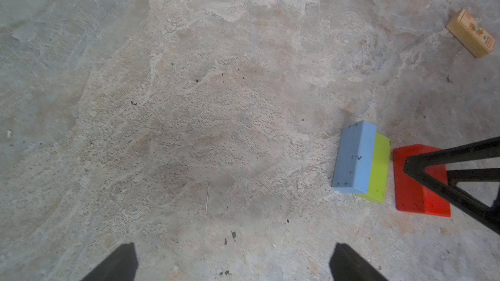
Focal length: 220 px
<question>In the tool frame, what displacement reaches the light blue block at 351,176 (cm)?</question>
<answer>10.6 centimetres to the right; 3.6 centimetres down; 9.3 centimetres forward.</answer>
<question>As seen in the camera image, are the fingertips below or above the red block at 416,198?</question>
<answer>Below.</answer>
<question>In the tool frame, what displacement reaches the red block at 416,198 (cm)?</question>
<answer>17.3 centimetres to the right; 6.2 centimetres down; 9.5 centimetres forward.</answer>
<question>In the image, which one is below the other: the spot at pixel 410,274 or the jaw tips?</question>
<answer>The spot at pixel 410,274.</answer>
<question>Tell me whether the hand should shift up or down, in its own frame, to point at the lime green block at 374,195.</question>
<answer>Down.</answer>
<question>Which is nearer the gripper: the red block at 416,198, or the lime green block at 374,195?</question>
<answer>The lime green block.</answer>
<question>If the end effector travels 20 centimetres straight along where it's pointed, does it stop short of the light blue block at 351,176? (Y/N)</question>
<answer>N.</answer>
